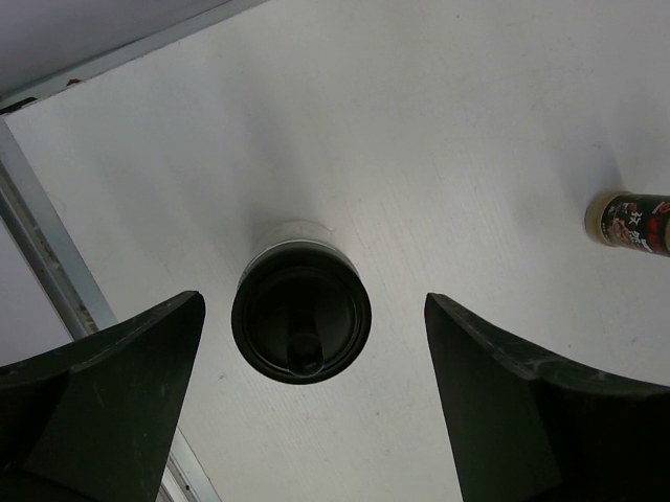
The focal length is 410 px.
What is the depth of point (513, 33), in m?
0.27
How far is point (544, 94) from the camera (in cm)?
27.6
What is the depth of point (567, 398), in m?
0.06
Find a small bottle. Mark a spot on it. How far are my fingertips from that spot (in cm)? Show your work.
Where the fingertips would meet: pixel (312, 301), depth ≈ 14.9 cm
Small bottle: pixel (622, 219), depth ≈ 26.5 cm
Ahead = object depth - fingertip depth = 26.5 - 14.9 = 11.6 cm
Right of the fingertips ≈ 19.7 cm
Down from the fingertips ≈ -4.0 cm
Straight-line distance = √(ahead² + right² + down²) = √(11.6² + 19.7² + (-4.0)²) = 23.2 cm
